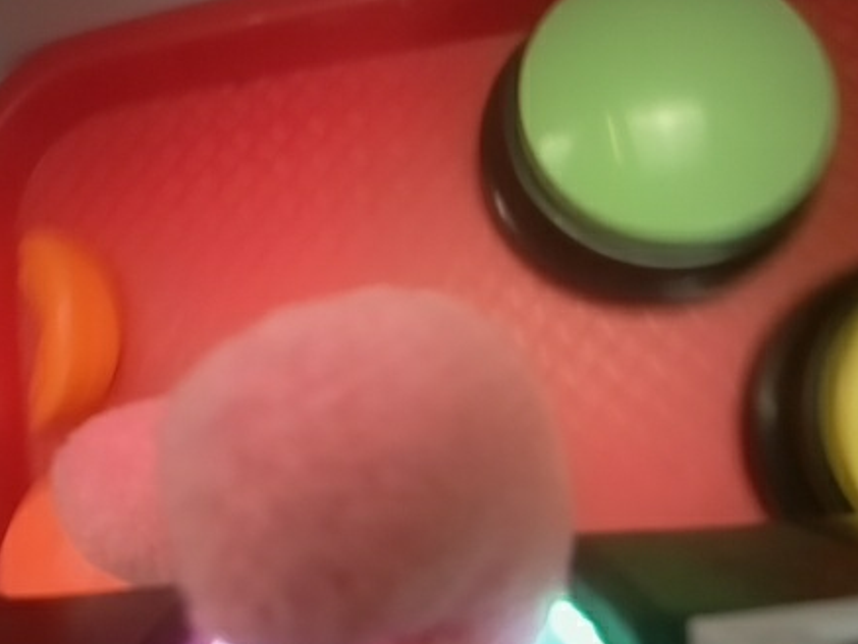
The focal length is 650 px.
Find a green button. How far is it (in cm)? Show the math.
Position in the image: (680, 105)
Edge pixels: (554, 199), (793, 11)
Size in the image = √((793 − 554)² + (199 − 11)²) = 304 px
Real size ≈ 6.9 cm
Distance from the camera = focal length × real size / size in the image = 650 × 6.9 / 304 = 14.8 cm
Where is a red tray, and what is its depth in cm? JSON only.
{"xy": [260, 150], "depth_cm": 19.1}
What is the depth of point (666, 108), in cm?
13.9
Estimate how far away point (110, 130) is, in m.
0.199
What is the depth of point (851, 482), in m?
0.134
